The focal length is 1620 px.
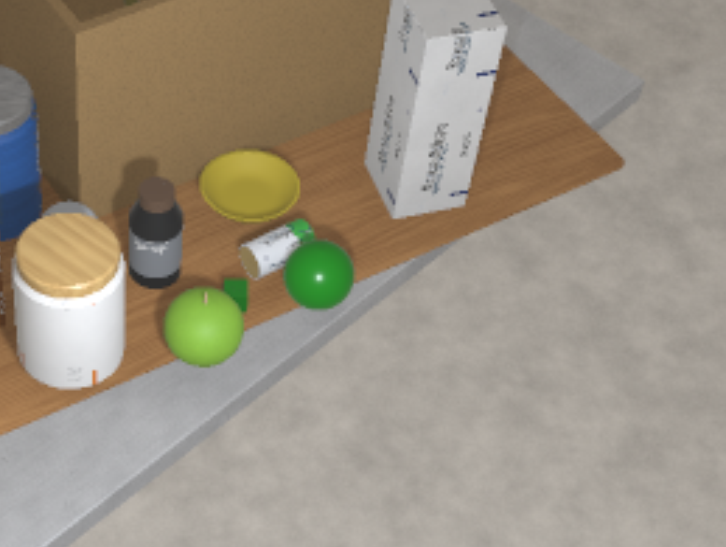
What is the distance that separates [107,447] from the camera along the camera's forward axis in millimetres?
1294

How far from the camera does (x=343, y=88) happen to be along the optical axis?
61.04 inches

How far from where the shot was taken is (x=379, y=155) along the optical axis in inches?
59.12

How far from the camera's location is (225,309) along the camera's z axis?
1327 mm

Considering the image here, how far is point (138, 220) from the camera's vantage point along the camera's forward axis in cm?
136.0

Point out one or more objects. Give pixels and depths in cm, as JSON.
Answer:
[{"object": "ball", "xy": [318, 276], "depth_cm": 137.2}, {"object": "jar", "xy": [68, 301], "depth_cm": 124.5}, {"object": "bowl", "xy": [250, 186], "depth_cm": 150.3}]

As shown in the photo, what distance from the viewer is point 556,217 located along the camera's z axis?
245.5cm

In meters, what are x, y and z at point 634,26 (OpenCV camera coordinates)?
(0.442, -0.403, 2.772)

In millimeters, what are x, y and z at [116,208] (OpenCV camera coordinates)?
(-224, -60, 1468)

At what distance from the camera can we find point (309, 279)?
137.3 centimetres

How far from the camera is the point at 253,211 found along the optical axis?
4.862 feet
